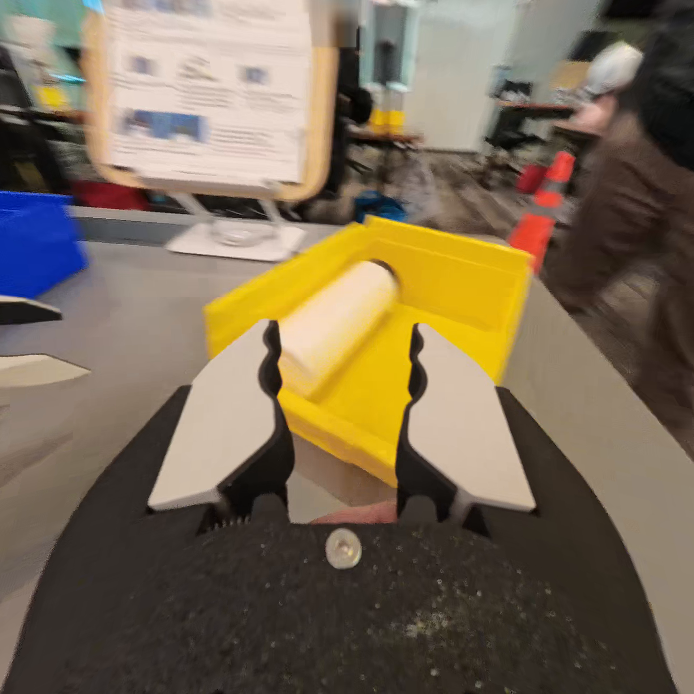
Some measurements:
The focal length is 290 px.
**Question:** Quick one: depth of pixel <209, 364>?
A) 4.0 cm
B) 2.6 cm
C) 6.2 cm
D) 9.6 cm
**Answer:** D

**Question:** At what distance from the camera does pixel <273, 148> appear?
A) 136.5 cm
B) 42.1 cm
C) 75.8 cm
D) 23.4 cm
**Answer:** B

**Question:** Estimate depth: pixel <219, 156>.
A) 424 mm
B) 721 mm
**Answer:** A

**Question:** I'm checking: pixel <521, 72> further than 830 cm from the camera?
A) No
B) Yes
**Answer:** A

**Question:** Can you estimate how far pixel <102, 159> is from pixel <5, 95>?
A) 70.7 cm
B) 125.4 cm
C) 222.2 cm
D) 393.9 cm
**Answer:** C

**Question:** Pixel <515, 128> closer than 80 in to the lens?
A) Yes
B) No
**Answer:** B

